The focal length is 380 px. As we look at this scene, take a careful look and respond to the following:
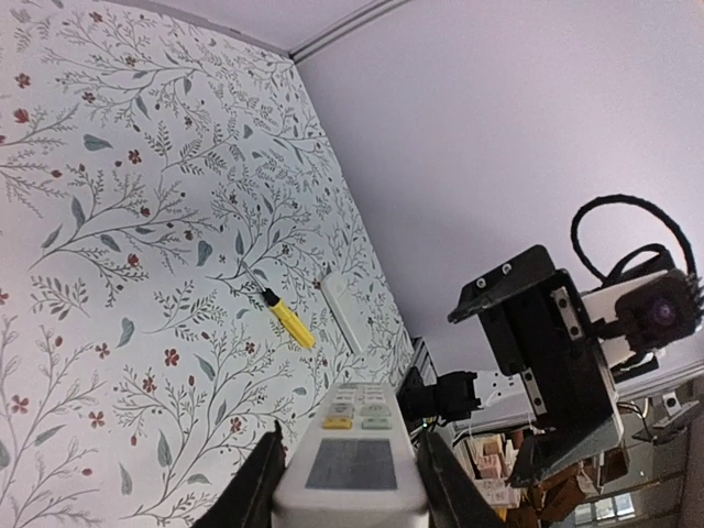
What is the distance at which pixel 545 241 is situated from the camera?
701 mm

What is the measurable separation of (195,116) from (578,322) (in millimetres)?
460

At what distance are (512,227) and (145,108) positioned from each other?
68.0 centimetres

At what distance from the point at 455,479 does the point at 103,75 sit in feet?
1.442

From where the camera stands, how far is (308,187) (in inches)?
24.60

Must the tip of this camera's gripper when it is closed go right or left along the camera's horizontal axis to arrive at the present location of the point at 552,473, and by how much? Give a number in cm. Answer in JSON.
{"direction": "right", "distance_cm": 10.7}

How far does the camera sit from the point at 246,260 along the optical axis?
43.5 centimetres

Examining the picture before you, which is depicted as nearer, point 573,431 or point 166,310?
point 573,431

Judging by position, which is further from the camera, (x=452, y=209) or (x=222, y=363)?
(x=452, y=209)

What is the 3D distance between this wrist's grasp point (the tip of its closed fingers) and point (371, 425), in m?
0.031

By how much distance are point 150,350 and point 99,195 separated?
145 millimetres

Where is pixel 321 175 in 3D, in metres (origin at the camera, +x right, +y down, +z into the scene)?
(-0.050, -0.155, 0.688)

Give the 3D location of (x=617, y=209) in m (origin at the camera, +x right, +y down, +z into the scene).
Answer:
(0.550, -0.101, 0.629)

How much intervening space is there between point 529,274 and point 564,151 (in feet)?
1.969

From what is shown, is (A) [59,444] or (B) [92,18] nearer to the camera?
(A) [59,444]

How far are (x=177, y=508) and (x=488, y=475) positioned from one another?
1035 mm

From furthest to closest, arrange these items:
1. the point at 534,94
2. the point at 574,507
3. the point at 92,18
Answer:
1. the point at 574,507
2. the point at 534,94
3. the point at 92,18

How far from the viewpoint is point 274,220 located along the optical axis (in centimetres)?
50.9

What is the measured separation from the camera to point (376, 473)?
8.1cm

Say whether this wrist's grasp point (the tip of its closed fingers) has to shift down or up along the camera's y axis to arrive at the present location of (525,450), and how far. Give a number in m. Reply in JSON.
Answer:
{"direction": "down", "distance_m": 0.067}

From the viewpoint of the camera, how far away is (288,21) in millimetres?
641

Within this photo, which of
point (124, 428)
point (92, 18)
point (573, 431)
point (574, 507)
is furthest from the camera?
point (574, 507)

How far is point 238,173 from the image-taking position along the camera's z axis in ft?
1.541

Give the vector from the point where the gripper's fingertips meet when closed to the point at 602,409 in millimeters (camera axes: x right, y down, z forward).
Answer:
(154, 40, 86)

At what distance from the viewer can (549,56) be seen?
1.997ft

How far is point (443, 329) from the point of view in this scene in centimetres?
84.1

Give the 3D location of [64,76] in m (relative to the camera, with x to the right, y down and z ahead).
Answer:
(-0.276, -0.177, 0.262)
